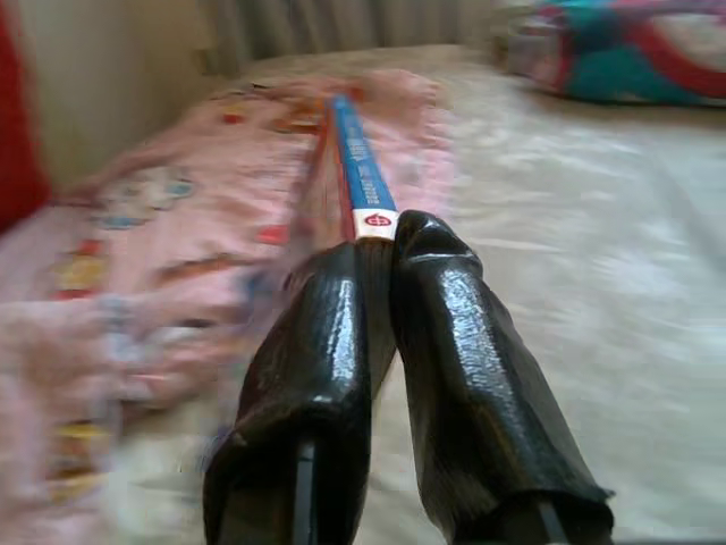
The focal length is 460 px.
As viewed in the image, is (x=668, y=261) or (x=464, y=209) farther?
(x=464, y=209)

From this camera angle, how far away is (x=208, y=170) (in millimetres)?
834

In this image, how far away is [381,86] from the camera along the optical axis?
0.936 m

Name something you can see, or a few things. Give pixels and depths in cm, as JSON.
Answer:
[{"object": "thin glossy-covered paper book", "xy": [357, 170], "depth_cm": 13.3}]

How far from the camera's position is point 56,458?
0.403 m

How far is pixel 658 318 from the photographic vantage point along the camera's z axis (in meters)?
0.488

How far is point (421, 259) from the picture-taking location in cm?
7.8

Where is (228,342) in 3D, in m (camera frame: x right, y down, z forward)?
(-0.138, 0.078, 0.483)

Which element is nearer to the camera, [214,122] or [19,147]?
[19,147]

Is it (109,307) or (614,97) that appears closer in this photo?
(109,307)

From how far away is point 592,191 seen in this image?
67.6 cm

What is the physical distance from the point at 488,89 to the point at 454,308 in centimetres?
104.9

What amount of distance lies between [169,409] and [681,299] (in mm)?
568

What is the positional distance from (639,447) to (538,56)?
2.552 ft

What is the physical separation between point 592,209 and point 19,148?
919 mm

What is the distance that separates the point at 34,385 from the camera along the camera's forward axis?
16.92 inches

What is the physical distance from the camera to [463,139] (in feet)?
2.777

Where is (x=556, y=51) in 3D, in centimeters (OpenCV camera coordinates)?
(38.1, -41.7, 86.0)
